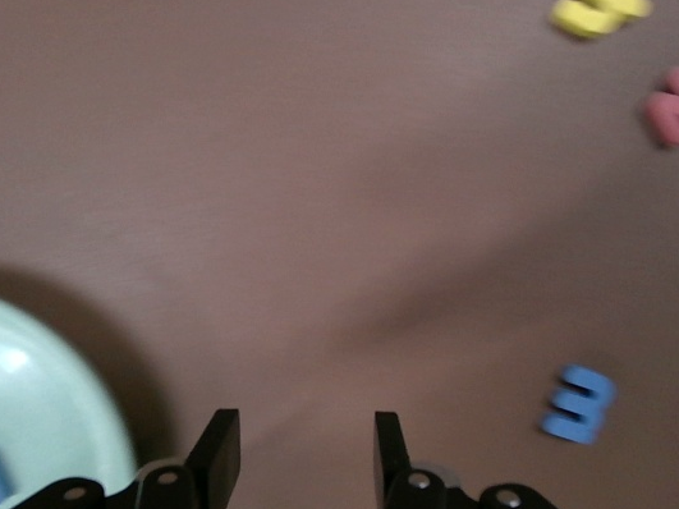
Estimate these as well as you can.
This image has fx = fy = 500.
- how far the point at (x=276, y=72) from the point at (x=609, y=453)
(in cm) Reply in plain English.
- 25.6 cm or so.
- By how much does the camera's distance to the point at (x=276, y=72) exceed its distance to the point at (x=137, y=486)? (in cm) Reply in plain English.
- Looks like 11.6 cm.
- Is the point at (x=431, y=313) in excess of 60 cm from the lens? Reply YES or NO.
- NO.
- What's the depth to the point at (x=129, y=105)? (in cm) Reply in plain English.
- It's 23.5 cm away.
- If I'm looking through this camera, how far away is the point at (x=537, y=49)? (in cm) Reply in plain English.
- Approximately 23.5 cm.
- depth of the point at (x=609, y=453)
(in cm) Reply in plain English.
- About 25.6 cm from the camera.
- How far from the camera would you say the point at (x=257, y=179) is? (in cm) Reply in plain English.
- Close to 23.9 cm.
